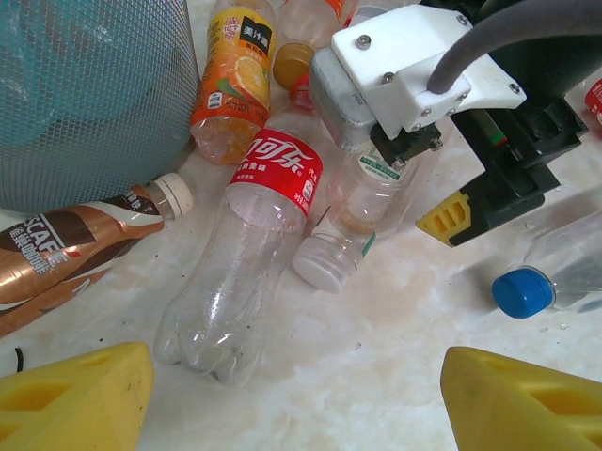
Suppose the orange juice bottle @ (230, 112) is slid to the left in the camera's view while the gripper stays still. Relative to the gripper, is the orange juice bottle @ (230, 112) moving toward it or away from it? Away from it.
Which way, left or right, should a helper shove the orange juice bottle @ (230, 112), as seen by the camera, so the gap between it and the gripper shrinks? Right.
